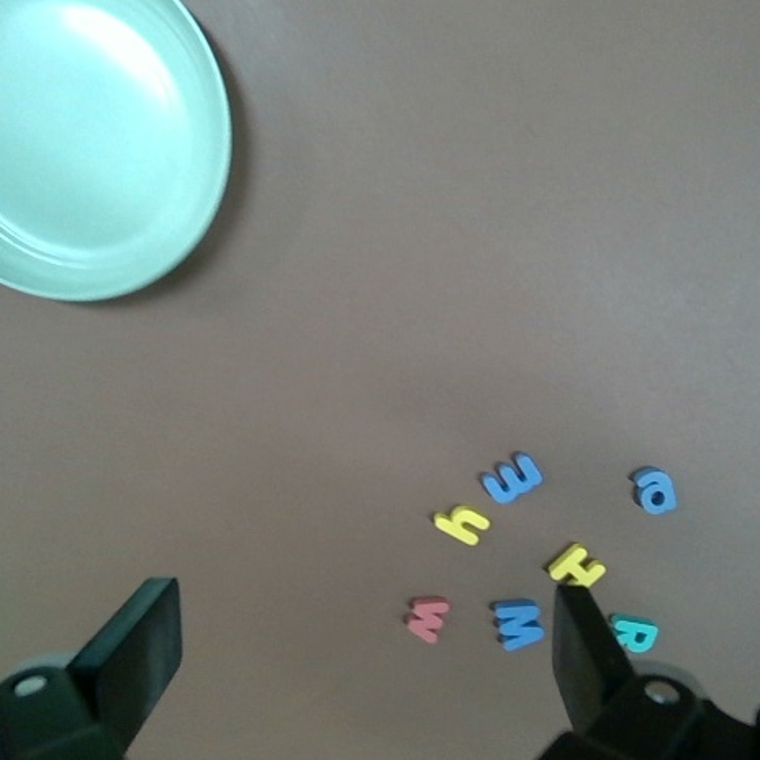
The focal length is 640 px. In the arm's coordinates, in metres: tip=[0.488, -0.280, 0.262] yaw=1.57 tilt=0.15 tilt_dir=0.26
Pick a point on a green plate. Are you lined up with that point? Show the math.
Green plate: pixel (43, 130)
Where the gripper would land: (376, 374)
Offset right in the picture ≈ -0.193 m
Offset up in the picture ≈ 0.159 m
Picture right, in the arm's axes = (cos(yaw), sin(yaw)) = (cos(1.57), sin(1.57)) = (0.001, 1.000)
Picture up, in the arm's axes = (-sin(yaw), cos(yaw)) = (-1.000, 0.001)
Move = offset right * picture right + offset up * picture up = -0.193 * (0.001, 1.000) + 0.159 * (-1.000, 0.001) = (-0.159, -0.193) m
New position = tip + move = (0.488, -0.280) + (-0.159, -0.193) = (0.329, -0.473) m
Distance to move = sqrt((-0.159)^2 + (-0.193)^2) = 0.250 m
Lined up (within 0.02 m)? 0.250 >= 0.02, so no
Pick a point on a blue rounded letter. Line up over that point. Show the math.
Blue rounded letter: pixel (654, 493)
Where the gripper would land: (376, 374)
Offset right in the picture ≈ 0.196 m
Offset up in the picture ≈ -0.095 m
Picture right, in the arm's axes = (cos(yaw), sin(yaw)) = (cos(1.57), sin(1.57)) = (0.001, 1.000)
Picture up, in the arm's axes = (-sin(yaw), cos(yaw)) = (-1.000, 0.001)
Move = offset right * picture right + offset up * picture up = 0.196 * (0.001, 1.000) + (-0.095) * (-1.000, 0.001) = (0.095, 0.196) m
New position = tip + move = (0.488, -0.280) + (0.095, 0.196) = (0.583, -0.084) m
Distance to move = sqrt(0.095^2 + 0.196^2) = 0.218 m
Lined up already (within 0.02 m)? 0.218 >= 0.02, so no
